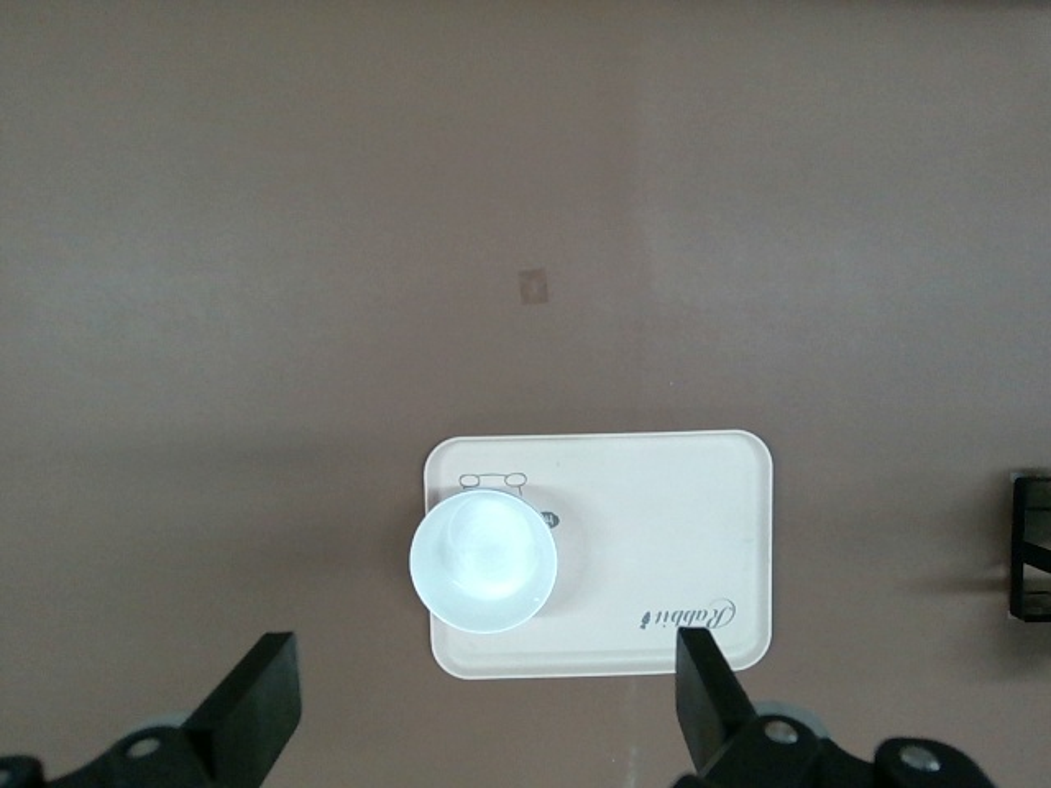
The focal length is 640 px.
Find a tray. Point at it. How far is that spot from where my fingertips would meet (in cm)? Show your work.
Where the fingertips would meet: at (490, 641), depth ≈ 16.4 cm
Tray: at (657, 544), depth ≈ 57.1 cm
Ahead = object depth - fingertip depth = 57.1 - 16.4 = 40.7 cm
Right of the fingertips ≈ 12.4 cm
Down from the fingertips ≈ 6.6 cm
Total distance = √(ahead² + right² + down²) = √(40.7² + 12.4² + 6.6²) = 43.1 cm
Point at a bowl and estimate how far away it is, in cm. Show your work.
Pixel: (485, 563)
Edge pixels: (409, 562), (557, 562)
Size in pixels = 557 - 409 = 148 px
Actual size ≈ 12.0 cm
Depth = focal length × actual size / size in pixels = 640 × 12.0 / 148 = 51.9 cm
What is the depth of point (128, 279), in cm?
55.3
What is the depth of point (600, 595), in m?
0.574
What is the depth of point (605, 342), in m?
0.559
